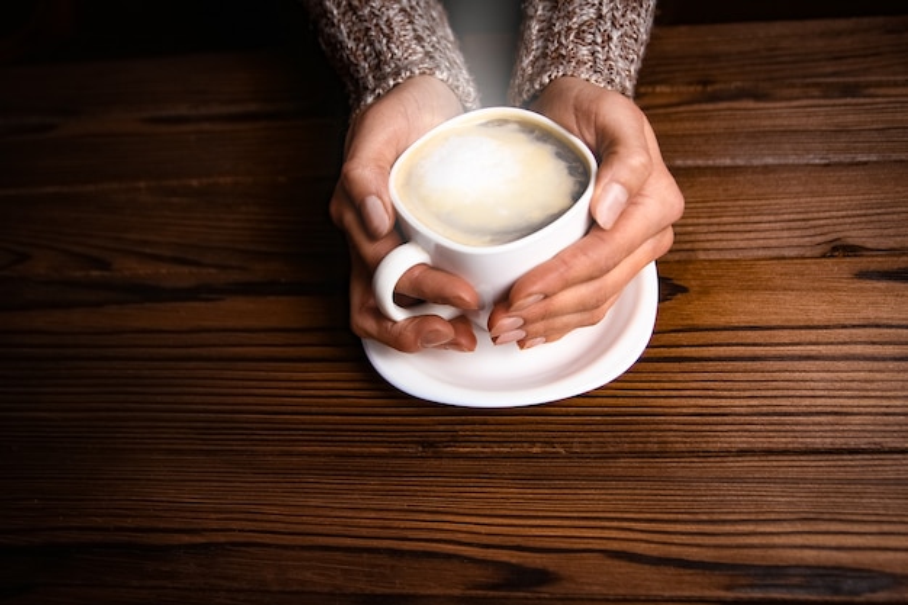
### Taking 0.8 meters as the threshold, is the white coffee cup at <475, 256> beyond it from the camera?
No.

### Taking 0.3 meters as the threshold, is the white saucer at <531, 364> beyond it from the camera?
Yes.

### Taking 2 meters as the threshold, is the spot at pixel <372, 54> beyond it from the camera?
No.

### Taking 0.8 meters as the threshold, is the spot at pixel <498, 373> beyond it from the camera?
No.

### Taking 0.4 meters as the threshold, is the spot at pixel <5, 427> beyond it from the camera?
Yes.

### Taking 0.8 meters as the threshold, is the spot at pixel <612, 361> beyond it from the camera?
No.

